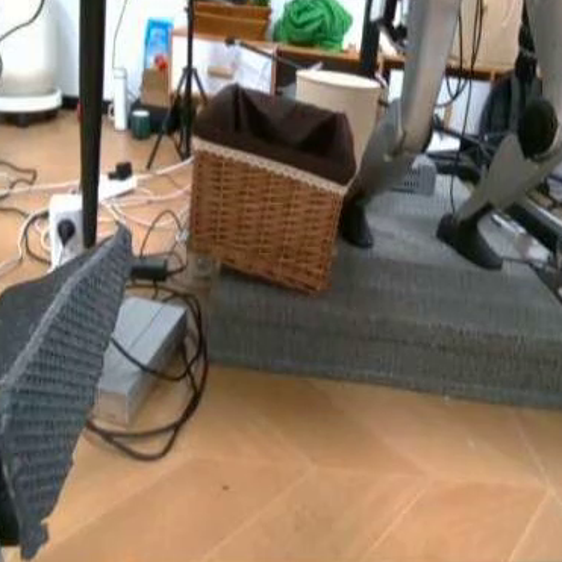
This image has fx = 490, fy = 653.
Operator: I'd like the real length of the wicker basket @ x=262, y=212, please.
a) 29 cm
b) 61 cm
Robot: a)
